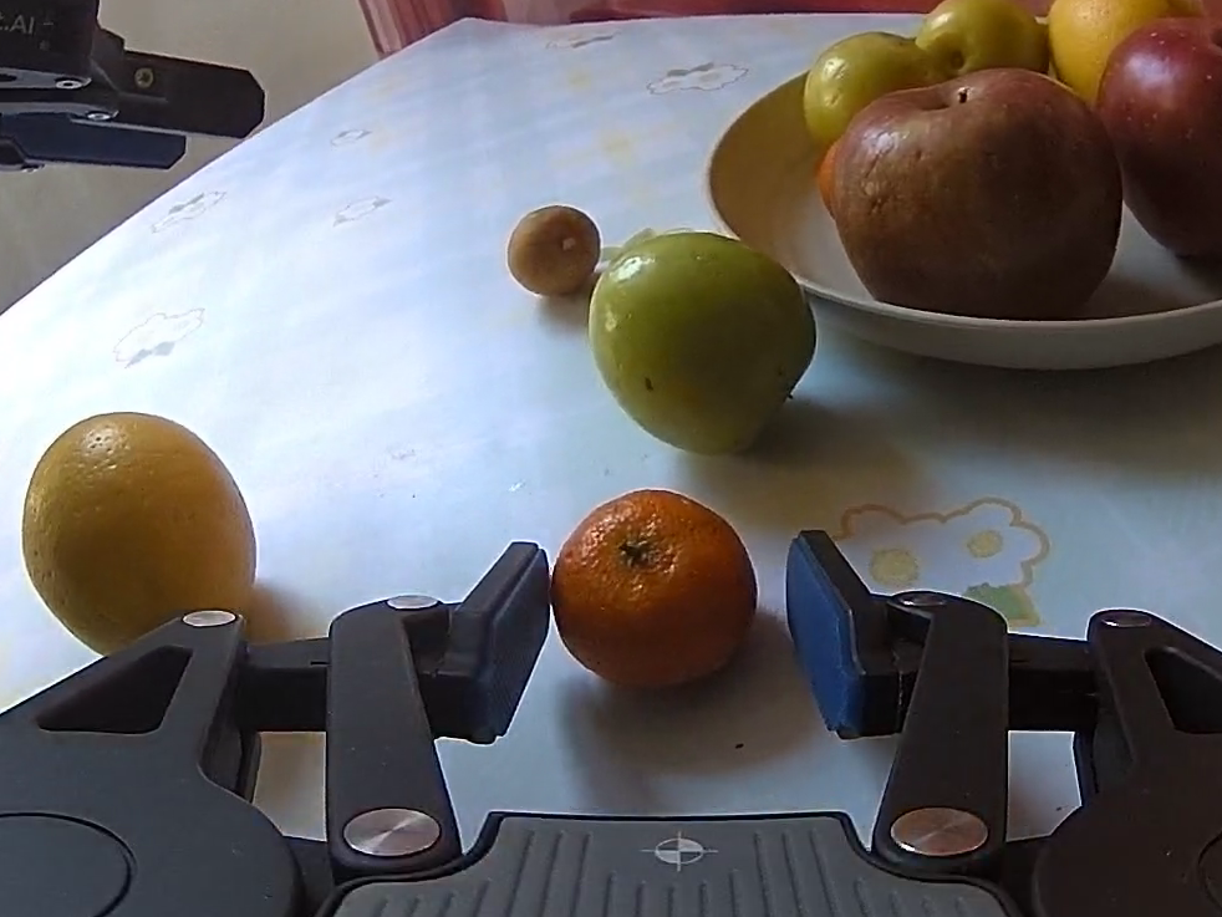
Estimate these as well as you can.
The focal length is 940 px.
The tangerine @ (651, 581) vs the green apple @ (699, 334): which one is larger in actual size?
the green apple
Is the green apple down or up from the tangerine, going by the image?
up
